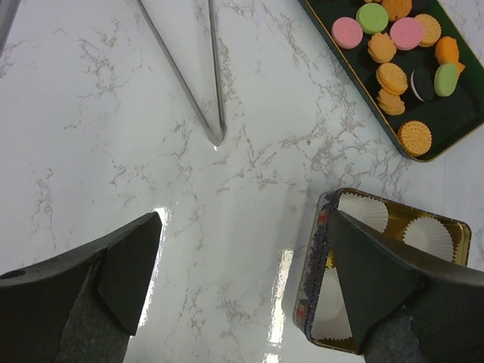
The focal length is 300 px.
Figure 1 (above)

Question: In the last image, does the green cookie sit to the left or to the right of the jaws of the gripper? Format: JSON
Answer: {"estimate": "right"}

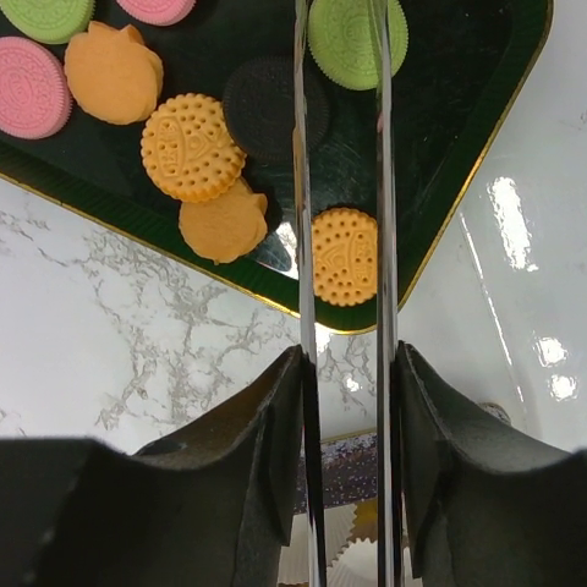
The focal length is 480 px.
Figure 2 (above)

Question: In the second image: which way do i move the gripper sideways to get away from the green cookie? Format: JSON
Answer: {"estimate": "right"}

